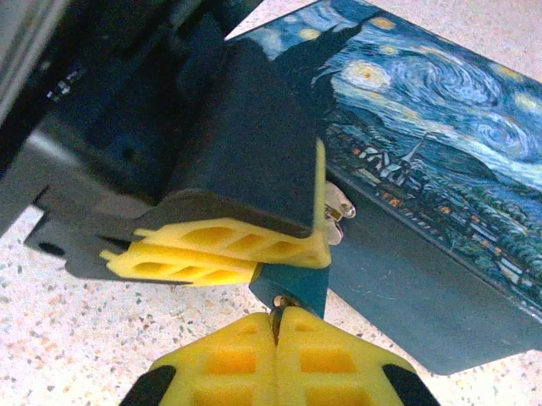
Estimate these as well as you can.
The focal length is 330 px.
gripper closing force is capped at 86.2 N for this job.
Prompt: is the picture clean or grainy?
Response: a bit grainy

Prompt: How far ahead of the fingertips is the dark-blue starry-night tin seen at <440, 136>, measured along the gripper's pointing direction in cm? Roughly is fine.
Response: 6

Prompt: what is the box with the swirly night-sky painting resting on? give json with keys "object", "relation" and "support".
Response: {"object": "painted box", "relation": "on", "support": "speckled pale surface"}

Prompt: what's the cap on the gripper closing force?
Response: 86.2 N

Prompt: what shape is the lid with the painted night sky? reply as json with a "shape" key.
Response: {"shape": "rectangle"}

